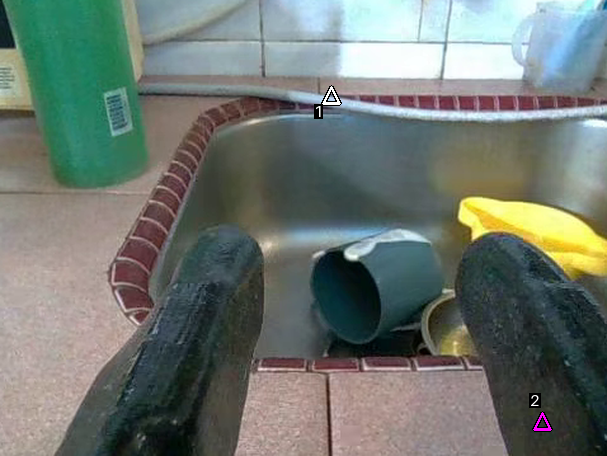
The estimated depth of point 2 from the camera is 7.1 cm.
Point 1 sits 48.6 cm from the camera.
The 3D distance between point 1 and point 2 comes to 44.3 cm.
